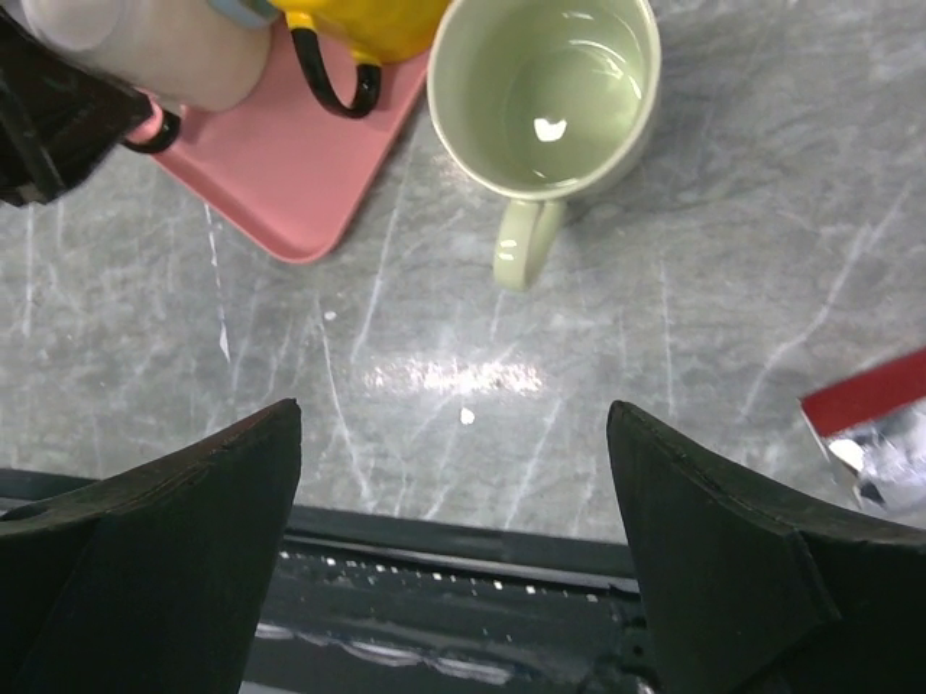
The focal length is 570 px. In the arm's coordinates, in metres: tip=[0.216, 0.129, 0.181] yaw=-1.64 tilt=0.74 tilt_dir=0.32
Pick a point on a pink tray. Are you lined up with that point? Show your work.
Pink tray: at (284, 166)
Going straight down, the gripper lands at: (573, 317)
Error right in the picture ≈ -0.176 m
Error up in the picture ≈ 0.086 m
Picture right, in the arm's axes = (cos(yaw), sin(yaw)) = (cos(-1.64), sin(-1.64)) = (-0.069, -0.998)
Picture up, in the arm's axes = (-sin(yaw), cos(yaw)) = (0.998, -0.069)
Move = error right × picture right + error up × picture up = -0.176 × (-0.069, -0.998) + 0.086 × (0.998, -0.069) = (0.098, 0.170) m
Target = tip + move = (0.216, 0.129) + (0.098, 0.170) = (0.314, 0.299) m
Length of the move = √(0.098² + 0.170²) = 0.196 m
Lined up (within 0.02 m)? 0.196 ≥ 0.02, so no
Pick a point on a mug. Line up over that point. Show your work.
Mug: at (544, 87)
Going straight down, the gripper lands at: (573, 317)
Error right in the picture ≈ -0.016 m
Error up in the picture ≈ 0.118 m
Picture right, in the arm's axes = (cos(yaw), sin(yaw)) = (cos(-1.64), sin(-1.64)) = (-0.069, -0.998)
Picture up, in the arm's axes = (-sin(yaw), cos(yaw)) = (0.998, -0.069)
Move = error right × picture right + error up × picture up = -0.016 × (-0.069, -0.998) + 0.118 × (0.998, -0.069) = (0.119, 0.008) m
Target = tip + move = (0.216, 0.129) + (0.119, 0.008) = (0.335, 0.137) m
Length of the move = √(0.119² + 0.008²) = 0.119 m
Lined up before moving (within 0.02 m)? 0.119 ≥ 0.02, so no
